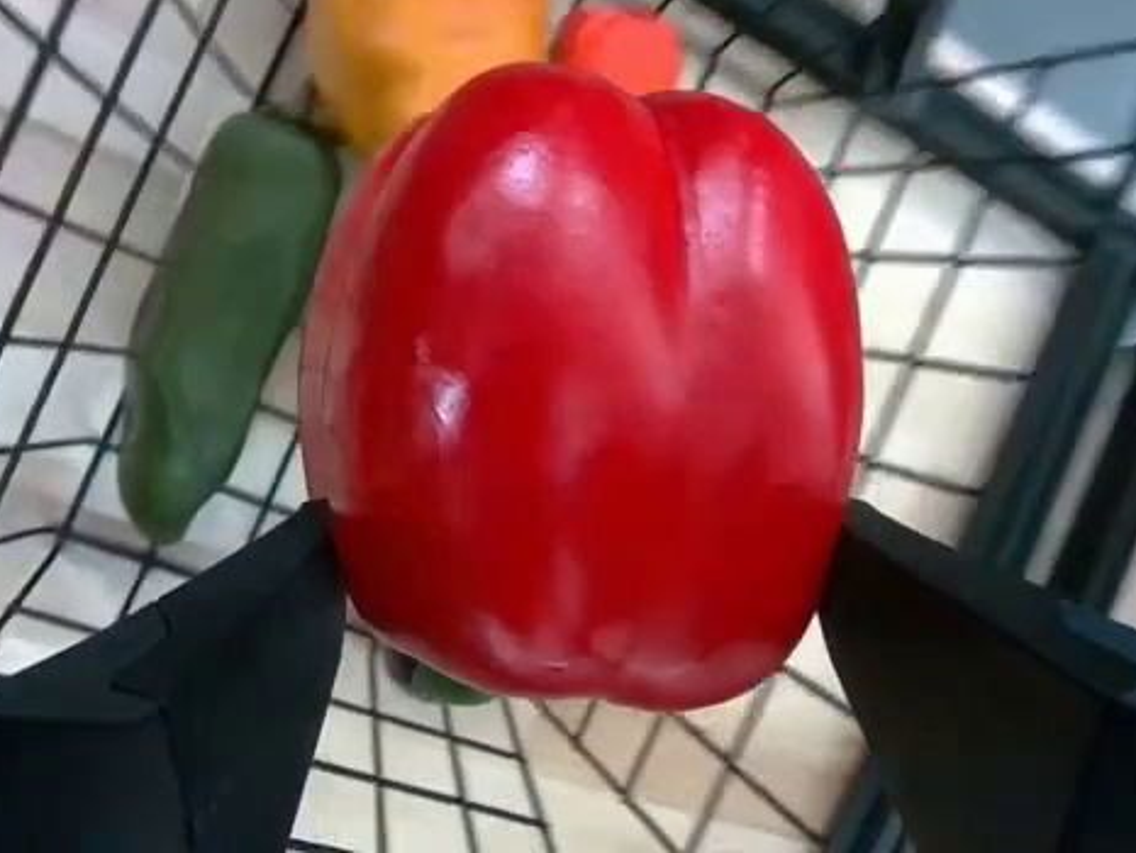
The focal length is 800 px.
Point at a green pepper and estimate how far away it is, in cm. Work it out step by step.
Position in the image: (213, 318)
Edges: (132, 522), (301, 114)
Apparent span = sqrt((301 - 132)**2 + (522 - 114)**2) = 442 px
Actual span ~ 12.5 cm
Depth = focal length * actual span / apparent span = 800 * 12.5 / 442 = 22.6 cm
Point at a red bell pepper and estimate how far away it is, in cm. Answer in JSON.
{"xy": [586, 393], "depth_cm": 8.4}
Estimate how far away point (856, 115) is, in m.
0.292
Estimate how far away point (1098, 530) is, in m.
0.341
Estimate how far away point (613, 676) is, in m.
0.095
